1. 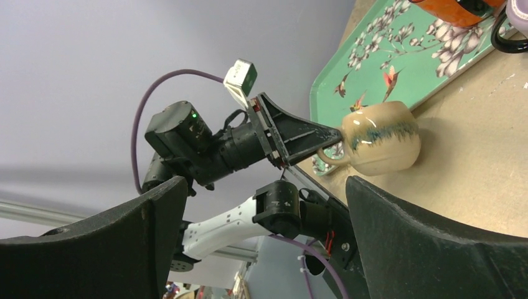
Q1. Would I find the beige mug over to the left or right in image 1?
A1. right

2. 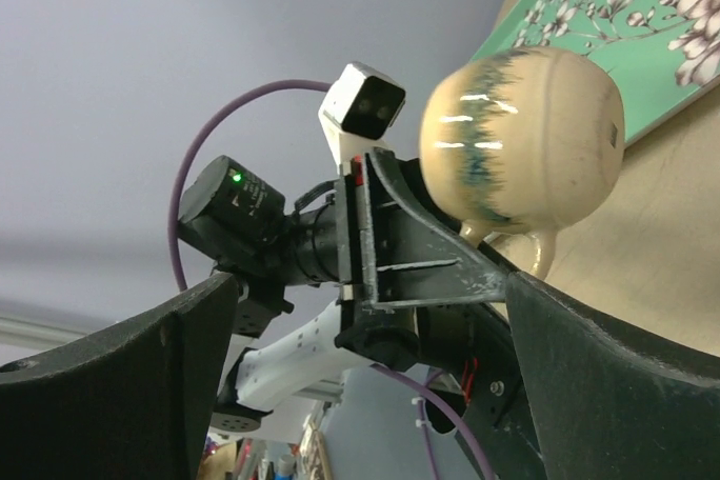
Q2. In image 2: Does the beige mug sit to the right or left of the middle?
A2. right

